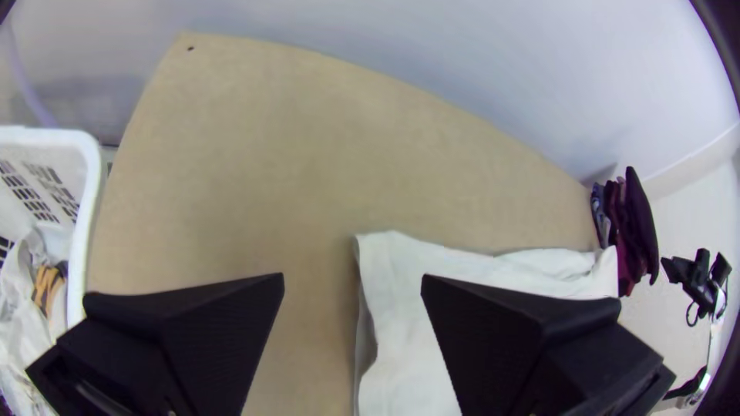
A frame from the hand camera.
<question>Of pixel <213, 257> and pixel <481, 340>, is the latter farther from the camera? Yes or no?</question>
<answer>No.</answer>
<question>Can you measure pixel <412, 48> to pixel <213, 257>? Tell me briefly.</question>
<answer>That's roughly 32.0 cm.</answer>
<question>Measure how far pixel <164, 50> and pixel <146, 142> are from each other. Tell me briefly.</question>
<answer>Around 20.7 cm.</answer>
